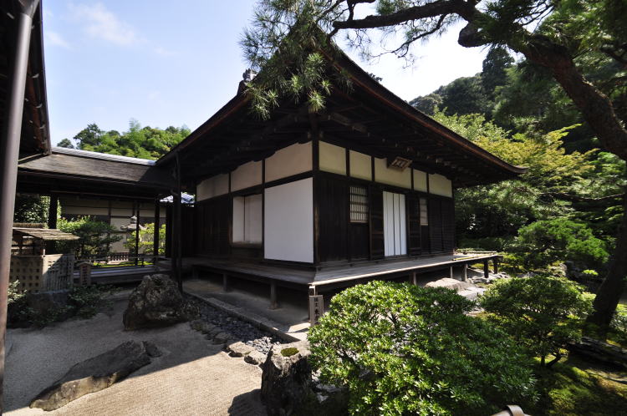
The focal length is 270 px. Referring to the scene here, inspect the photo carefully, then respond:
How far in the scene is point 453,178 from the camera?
1063 cm

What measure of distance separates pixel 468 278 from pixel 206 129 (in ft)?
30.6

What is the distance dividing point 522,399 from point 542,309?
1.15 m

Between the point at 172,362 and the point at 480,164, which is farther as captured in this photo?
the point at 480,164

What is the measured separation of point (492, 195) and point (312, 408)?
14002 mm

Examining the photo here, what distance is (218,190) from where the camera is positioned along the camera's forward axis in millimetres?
9523

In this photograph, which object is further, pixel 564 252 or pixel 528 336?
pixel 564 252

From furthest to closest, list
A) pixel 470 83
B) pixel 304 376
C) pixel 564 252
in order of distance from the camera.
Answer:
pixel 470 83
pixel 564 252
pixel 304 376

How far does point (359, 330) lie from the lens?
2398 millimetres

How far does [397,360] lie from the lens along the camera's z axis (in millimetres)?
2014

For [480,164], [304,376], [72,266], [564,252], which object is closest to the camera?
[304,376]

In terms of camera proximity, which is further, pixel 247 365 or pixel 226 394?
pixel 247 365

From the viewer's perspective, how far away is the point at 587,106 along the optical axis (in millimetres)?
3703

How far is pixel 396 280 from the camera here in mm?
7262

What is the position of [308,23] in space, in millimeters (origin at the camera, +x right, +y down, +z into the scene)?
(-55, -2215, 3238)

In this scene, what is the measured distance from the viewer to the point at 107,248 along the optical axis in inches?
409

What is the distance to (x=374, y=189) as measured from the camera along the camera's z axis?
7.18 meters

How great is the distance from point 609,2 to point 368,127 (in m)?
3.59

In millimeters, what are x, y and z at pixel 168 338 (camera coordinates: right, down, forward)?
(-2347, 2117, 4359)

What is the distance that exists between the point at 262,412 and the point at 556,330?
3.29 meters

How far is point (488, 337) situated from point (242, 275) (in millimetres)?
5052

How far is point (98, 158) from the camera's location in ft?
26.5

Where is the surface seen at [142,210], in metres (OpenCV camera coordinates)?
(-11.19, 0.19, 17.64)
